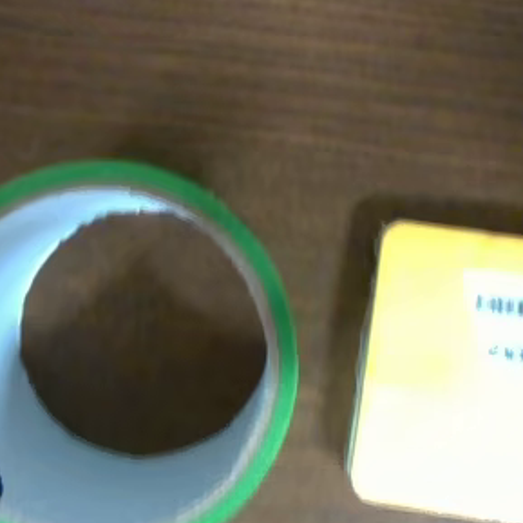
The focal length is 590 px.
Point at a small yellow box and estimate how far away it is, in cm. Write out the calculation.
Position in the image: (503, 346)
Edge pixels: (479, 520), (520, 237)
Apparent size = √((520 − 479)² + (520 − 237)²) = 286 px
True size ≈ 8.2 cm
Depth = focal length × true size / apparent size = 590 × 8.2 / 286 = 16.9 cm
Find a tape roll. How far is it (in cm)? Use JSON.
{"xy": [102, 509], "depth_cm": 14.2}
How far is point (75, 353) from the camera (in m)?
0.18
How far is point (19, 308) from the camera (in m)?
0.17
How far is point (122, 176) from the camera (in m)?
0.13
